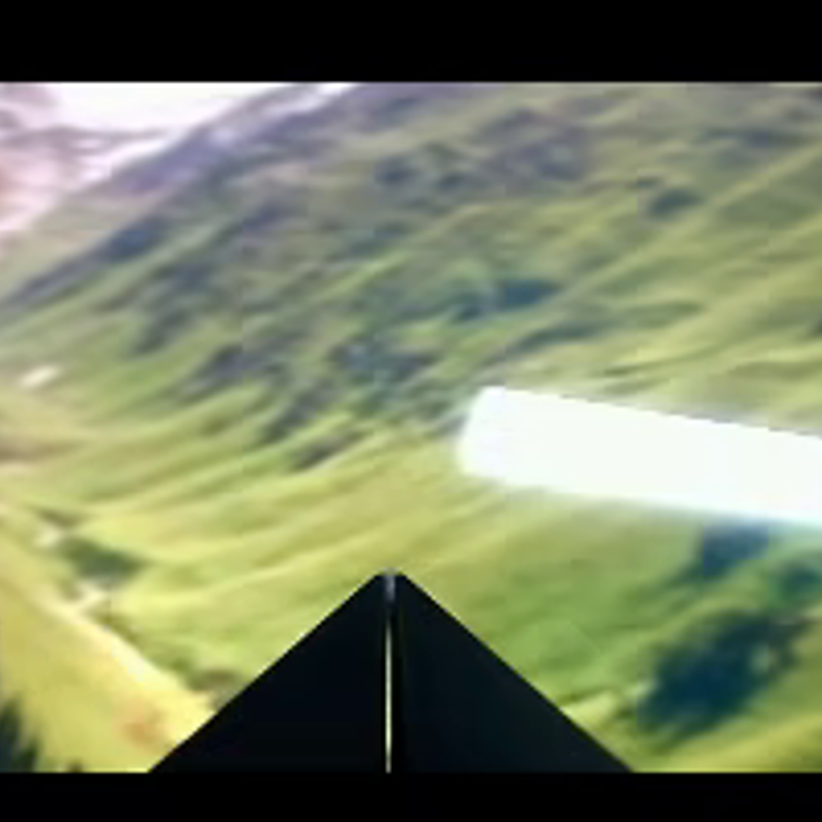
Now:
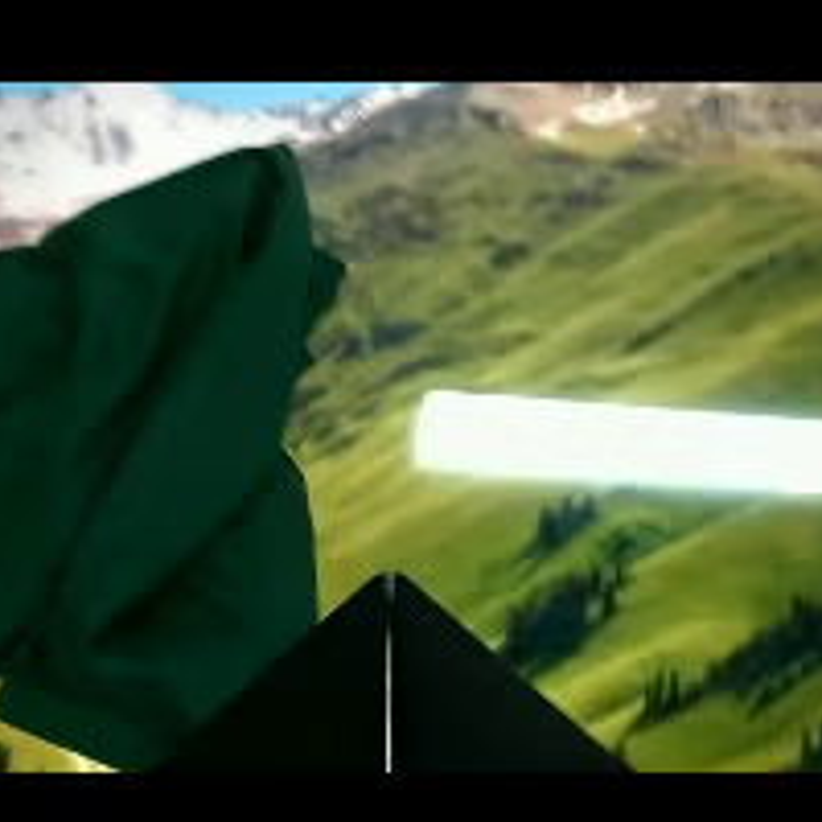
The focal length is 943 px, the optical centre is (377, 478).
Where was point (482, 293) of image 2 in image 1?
[636, 249]
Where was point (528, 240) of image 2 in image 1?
[694, 185]
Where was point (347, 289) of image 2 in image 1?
[468, 234]
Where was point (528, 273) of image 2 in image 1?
[693, 227]
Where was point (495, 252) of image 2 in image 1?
[652, 198]
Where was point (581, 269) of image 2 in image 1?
[762, 225]
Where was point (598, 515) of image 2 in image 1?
[770, 540]
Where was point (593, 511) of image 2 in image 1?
[765, 535]
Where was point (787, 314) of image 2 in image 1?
out of view
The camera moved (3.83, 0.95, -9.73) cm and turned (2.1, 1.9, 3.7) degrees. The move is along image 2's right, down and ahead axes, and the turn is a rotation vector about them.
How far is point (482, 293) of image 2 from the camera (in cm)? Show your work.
Match in image 1: (636, 249)
Lens distortion: small
Corrected for the turn = (636, 249) rotated by (-2.1, -1.9, -3.7) degrees = (587, 272)
Shift in x = 587 - 482 = 105 px
Pixels from centre = 587 - 377 = 210 px
Depth = (focal length × move right - pixels from centre × move ahead) / shift = (943 × 3.83 - 210 × (-9.73)) / 105 = (3611.69 - (-2043.3)) / 105 = 5654.99 / 105 = 53.9 cm
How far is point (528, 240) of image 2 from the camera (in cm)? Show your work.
Match in image 1: (694, 185)
Lens distortion: small
Corrected for the turn = (694, 185) rotated by (-2.1, -1.9, -3.7) degrees = (638, 207)
Shift in x = 638 - 528 = 110 px
Pixels from centre = 638 - 377 = 261 px
Depth = (focal length × move right - pixels from centre × move ahead) / shift = (943 × 3.83 - 261 × (-9.73)) / 110 = (3611.69 - (-2539.53)) / 110 = 6151.22 / 110 = 55.9 cm
